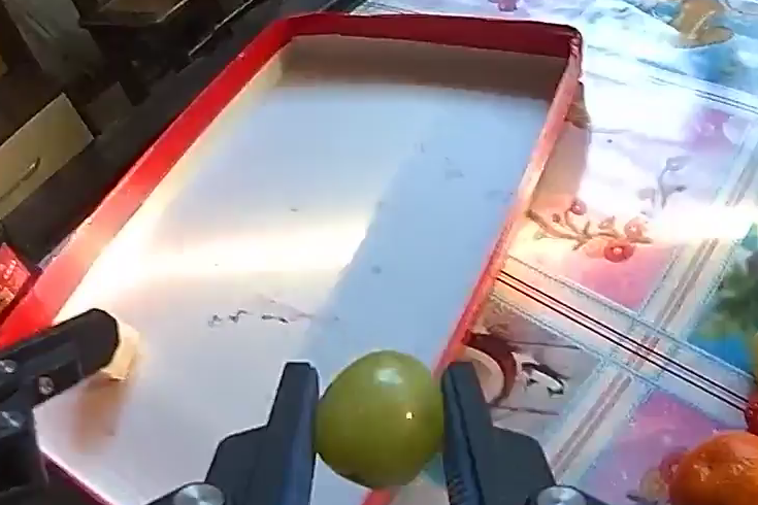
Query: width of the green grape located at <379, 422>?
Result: roughly 2.2 centimetres
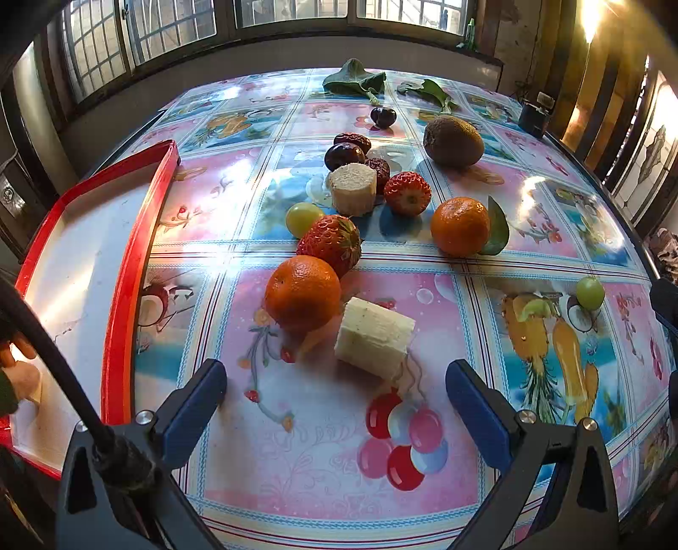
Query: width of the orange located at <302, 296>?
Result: roughly 3.2 centimetres
